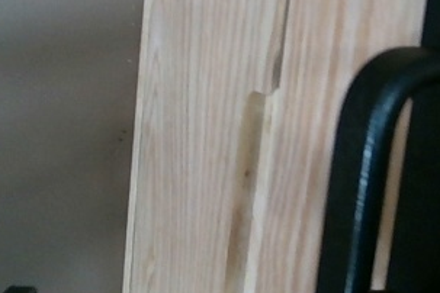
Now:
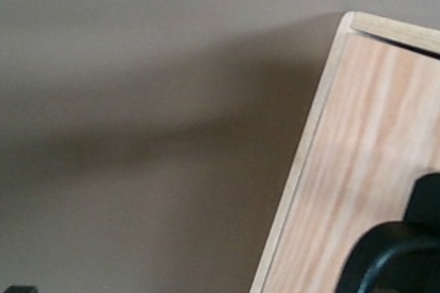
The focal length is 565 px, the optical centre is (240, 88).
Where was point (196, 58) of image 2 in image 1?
out of view
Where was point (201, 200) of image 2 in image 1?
[13, 158]
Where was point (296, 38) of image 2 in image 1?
out of view
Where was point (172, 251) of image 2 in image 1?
out of view
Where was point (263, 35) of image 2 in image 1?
out of view
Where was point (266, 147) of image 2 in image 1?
[93, 71]
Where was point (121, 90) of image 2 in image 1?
out of view
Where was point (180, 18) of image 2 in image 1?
out of view
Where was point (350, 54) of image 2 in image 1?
out of view
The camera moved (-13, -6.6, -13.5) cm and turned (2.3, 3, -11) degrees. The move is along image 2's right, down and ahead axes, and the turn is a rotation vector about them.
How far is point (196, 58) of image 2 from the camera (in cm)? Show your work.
In image 1: out of view, so can't triangulate
Depth ≈ 43.0 cm
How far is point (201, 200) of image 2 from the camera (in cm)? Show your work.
In image 1: (13, 158)
Lens distortion: small
With the camera's turn undone = (13, 158) rotated by (-2.3, -3, 11) degrees = (-35, 134)
Disparity in x = -35 - 201 = -236 px
Pixels from centre = -35 - 240 = -275 px
Depth = (focal length × move right - pixels from centre × move ahead) / disparity = (565 × (-13) - (-275) × (-13.5)) / (-236) = (-7345 - 3712.5) / (-236) = -11057.5 / (-236) = 46.9 cm
